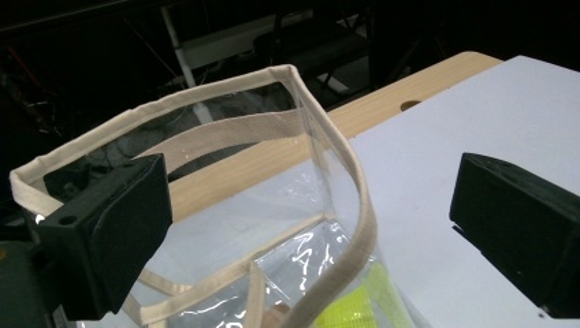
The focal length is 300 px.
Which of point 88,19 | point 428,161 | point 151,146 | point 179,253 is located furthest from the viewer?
point 88,19

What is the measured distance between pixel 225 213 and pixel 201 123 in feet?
0.546

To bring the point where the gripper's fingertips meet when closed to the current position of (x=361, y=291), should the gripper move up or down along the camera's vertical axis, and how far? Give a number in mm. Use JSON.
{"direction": "down", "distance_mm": 118}

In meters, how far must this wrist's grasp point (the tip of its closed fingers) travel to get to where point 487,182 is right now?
0.054

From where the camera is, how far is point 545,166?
37.0 centimetres

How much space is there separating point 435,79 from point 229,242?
0.489 metres

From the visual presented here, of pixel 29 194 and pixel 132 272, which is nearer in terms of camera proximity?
pixel 132 272

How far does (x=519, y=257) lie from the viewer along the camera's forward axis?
0.231 ft

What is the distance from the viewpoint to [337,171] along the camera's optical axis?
1.312ft

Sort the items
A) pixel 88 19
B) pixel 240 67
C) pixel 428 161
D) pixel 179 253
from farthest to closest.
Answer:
pixel 240 67 > pixel 88 19 > pixel 428 161 > pixel 179 253

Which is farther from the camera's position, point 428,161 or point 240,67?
point 240,67

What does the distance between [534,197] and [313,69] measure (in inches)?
44.66

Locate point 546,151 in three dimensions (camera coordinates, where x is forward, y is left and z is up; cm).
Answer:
(38.6, -33.6, 1.7)

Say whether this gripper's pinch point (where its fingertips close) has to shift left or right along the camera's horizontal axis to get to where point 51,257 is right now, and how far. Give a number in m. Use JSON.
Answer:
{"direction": "left", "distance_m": 0.057}

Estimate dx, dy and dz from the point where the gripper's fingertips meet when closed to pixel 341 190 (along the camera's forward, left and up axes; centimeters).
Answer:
(26.6, -5.5, -3.2)

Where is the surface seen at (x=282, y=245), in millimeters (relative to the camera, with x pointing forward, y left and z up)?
(329, 8, -90)

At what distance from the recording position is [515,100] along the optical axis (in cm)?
46.5

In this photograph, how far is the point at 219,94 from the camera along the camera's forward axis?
206mm

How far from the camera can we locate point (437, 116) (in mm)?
457

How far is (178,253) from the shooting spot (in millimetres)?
342

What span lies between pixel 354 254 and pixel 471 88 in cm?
50.6

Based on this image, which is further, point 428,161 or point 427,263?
point 428,161

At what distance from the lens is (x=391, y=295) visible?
0.919ft

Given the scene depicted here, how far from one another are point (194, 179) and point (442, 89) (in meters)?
0.463

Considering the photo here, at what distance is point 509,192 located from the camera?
0.236 ft

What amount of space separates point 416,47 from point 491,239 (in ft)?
5.175

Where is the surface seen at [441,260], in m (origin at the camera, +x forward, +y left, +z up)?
(0.299, -0.153, -0.098)
